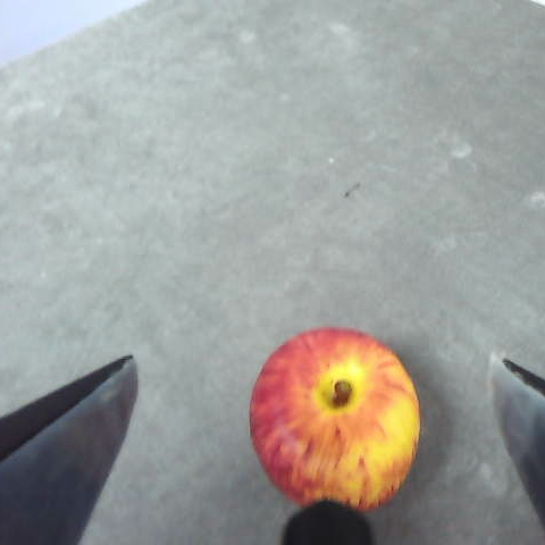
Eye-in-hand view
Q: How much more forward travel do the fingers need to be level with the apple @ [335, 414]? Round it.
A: 5 centimetres ahead.
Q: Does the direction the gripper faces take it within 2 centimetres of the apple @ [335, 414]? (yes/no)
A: no
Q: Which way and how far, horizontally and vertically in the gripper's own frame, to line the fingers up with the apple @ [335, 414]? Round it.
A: Move the gripper 1 centimetre right and 5 centimetres down.
